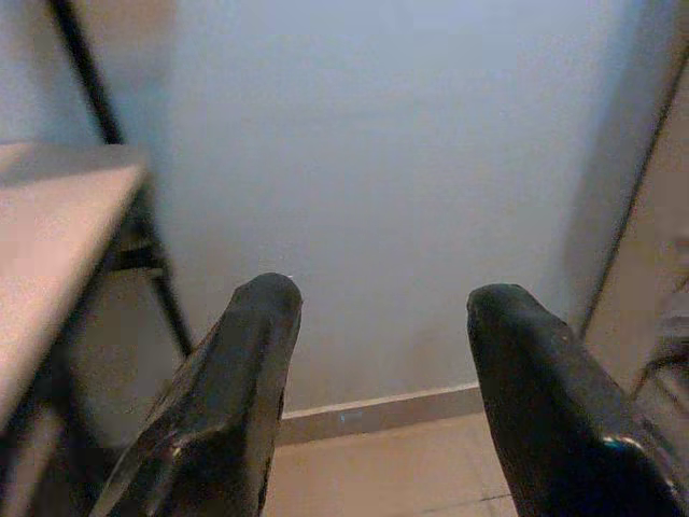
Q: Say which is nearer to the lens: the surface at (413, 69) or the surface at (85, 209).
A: the surface at (85, 209)
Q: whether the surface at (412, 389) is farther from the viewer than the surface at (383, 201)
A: yes
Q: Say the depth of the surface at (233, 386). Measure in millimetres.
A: 62 mm
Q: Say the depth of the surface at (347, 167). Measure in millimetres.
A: 631 mm
